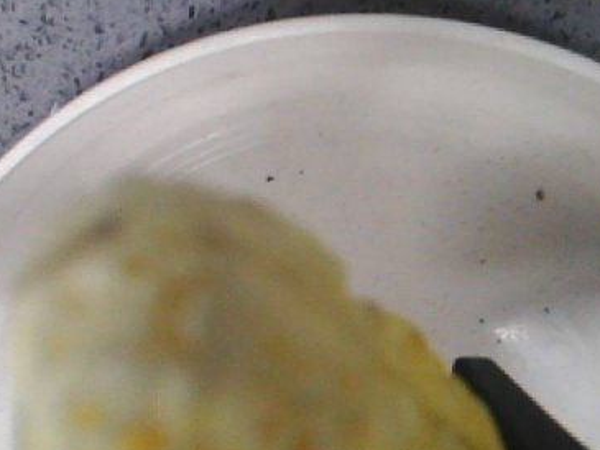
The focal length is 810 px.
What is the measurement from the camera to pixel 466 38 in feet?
0.464

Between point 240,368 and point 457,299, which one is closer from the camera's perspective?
point 240,368

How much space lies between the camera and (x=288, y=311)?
0.073 meters

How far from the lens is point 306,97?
155 mm

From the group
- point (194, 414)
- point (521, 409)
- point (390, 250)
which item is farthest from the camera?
point (390, 250)

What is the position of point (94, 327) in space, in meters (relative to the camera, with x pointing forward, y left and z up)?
(0.066, 0.016, -0.008)

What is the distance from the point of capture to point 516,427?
0.094 metres

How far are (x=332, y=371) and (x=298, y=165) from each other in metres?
0.096

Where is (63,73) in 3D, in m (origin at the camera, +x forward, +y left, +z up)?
(0.177, 0.051, 0.033)

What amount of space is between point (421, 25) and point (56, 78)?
82mm

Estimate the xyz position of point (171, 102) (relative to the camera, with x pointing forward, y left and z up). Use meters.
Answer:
(0.156, 0.024, 0.023)

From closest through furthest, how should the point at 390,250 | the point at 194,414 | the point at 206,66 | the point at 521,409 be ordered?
the point at 194,414 < the point at 521,409 < the point at 206,66 < the point at 390,250

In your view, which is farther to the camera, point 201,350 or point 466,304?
point 466,304

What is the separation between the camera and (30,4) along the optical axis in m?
0.175

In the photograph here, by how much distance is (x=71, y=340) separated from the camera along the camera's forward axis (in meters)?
0.066

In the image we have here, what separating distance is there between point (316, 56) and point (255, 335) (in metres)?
0.091

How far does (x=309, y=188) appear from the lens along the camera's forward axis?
0.169 m

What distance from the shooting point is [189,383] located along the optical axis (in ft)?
0.219

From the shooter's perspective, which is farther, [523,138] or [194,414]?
[523,138]

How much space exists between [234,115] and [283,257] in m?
0.085

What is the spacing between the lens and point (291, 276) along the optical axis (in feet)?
0.249

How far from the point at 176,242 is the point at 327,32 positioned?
0.280 ft
